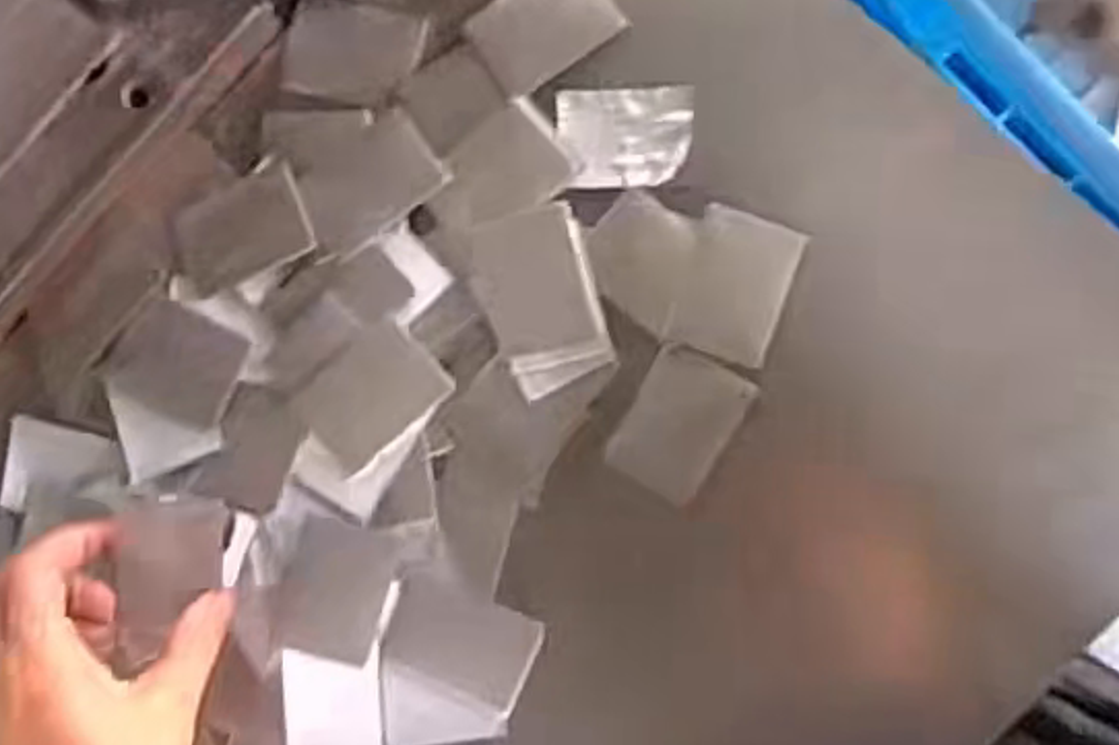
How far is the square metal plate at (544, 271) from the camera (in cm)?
41.0
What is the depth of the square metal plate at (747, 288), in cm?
40.6
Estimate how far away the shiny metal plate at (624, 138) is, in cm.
41.5
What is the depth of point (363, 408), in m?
0.411
